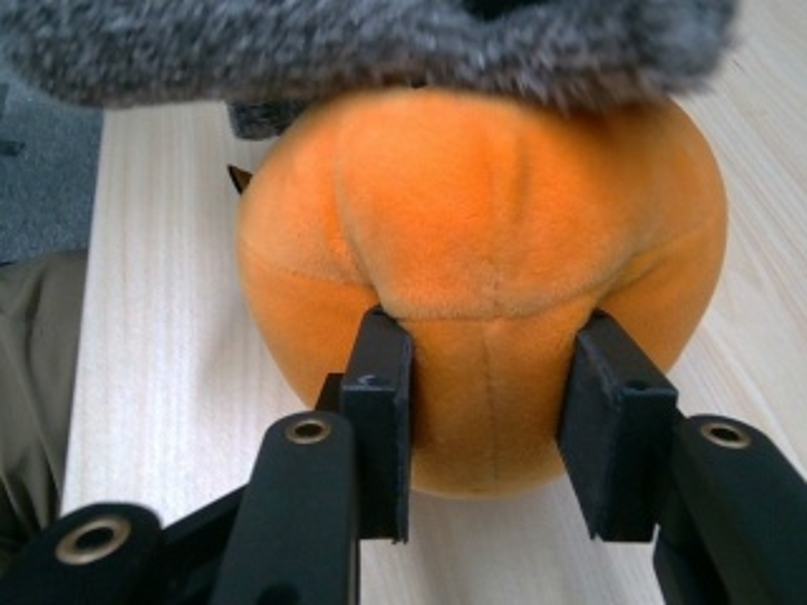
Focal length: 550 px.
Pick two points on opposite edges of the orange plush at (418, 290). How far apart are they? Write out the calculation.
Real span ~ 8.5 cm
Edge pixels: (242, 281), (703, 306)
Span in pixels = sqrt((703 - 242)**2 + (306 - 281)**2) = 462 px
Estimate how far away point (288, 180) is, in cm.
8.8
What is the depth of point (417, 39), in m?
0.076
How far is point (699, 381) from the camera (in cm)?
19.9
